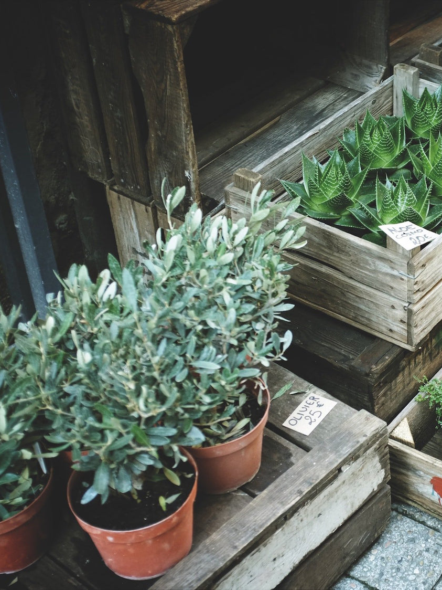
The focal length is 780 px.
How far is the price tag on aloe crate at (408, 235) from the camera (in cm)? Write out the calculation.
Edge pixels: (378, 226), (438, 236)
Physical size ≈ 20.6 cm
Size in the image = √((438 − 378)² + (236 − 226)²) = 61 px
Distance = focal length × physical size ÷ size in the image = 780 × 20.6 ÷ 61 = 263.4 cm
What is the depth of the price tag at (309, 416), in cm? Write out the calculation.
Edge pixels: (282, 425), (337, 401)
Physical size ≈ 20.4 cm
Size in the image = √((337 − 282)² + (425 − 401)²) = 60 px
Distance = focal length × physical size ÷ size in the image = 780 × 20.4 ÷ 60 = 265.2 cm
